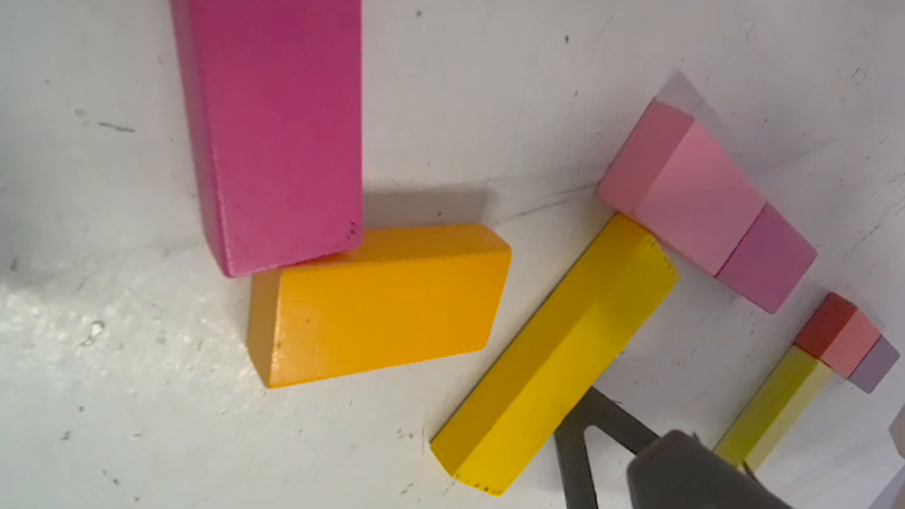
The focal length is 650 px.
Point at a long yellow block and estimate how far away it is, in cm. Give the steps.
Position in the image: (615, 287)
Edge pixels: (457, 479), (654, 238)
Apparent size = sqrt((654 - 457)^2 + (479 - 238)^2) = 311 px
True size: about 9.0 cm
Depth = focal length * true size / apparent size = 650 * 9.0 / 311 = 18.8 cm
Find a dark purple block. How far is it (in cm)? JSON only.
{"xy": [879, 363], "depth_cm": 37.5}
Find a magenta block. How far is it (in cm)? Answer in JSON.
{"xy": [769, 263], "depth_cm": 23.4}
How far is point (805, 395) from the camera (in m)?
0.333
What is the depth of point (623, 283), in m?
0.191
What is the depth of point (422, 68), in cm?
13.8
